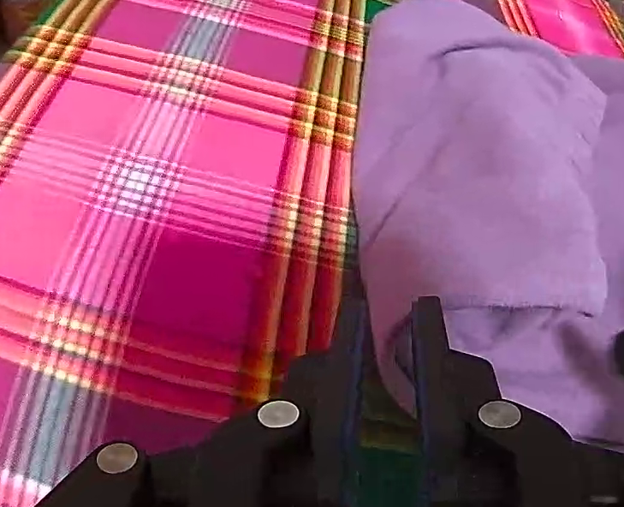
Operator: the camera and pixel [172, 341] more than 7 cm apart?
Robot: yes
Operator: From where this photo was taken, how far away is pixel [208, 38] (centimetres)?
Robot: around 25.4 cm
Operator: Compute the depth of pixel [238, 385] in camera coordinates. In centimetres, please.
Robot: around 16.6 cm
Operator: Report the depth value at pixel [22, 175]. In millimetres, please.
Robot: around 187 mm
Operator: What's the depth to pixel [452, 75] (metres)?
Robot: around 0.203 m
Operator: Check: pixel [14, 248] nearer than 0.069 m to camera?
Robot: no
